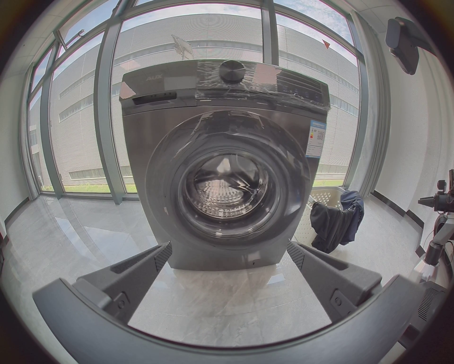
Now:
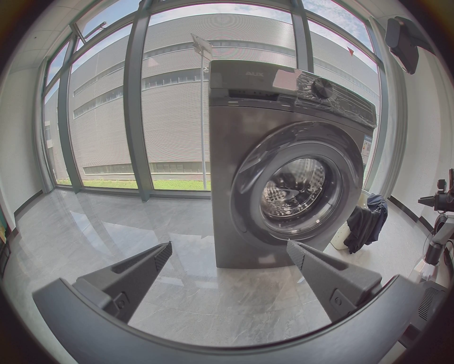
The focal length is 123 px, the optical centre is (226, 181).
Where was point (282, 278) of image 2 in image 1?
[237, 282]
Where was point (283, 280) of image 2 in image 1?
[238, 284]
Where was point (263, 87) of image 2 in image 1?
[161, 88]
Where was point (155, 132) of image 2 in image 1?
[123, 136]
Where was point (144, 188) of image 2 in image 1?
[116, 192]
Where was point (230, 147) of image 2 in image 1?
[142, 152]
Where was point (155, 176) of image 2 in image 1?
[128, 180]
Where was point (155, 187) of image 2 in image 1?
[128, 190]
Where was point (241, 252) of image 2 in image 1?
[185, 254]
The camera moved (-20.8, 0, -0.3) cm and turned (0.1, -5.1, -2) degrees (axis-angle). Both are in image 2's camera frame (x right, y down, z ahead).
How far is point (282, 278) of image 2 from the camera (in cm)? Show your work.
Same point in image 1: (237, 282)
Lens distortion: too large to triangulate
Depth by eye ~ 50.9 cm
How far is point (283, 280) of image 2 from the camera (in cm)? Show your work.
Same point in image 1: (238, 284)
Lens distortion: too large to triangulate
Depth by eye ~ 49.6 cm
